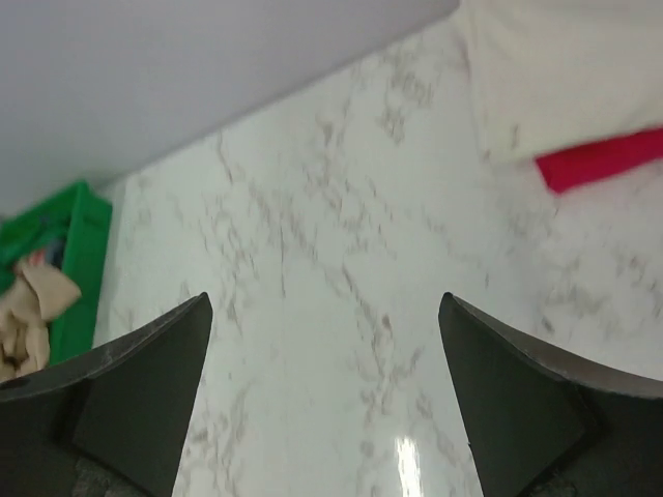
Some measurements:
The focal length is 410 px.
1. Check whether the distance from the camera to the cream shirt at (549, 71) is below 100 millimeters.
no
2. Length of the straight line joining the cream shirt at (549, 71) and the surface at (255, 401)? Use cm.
39.0 centimeters
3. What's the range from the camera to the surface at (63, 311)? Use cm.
53.0 centimeters
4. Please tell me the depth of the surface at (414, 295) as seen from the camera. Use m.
0.359 meters
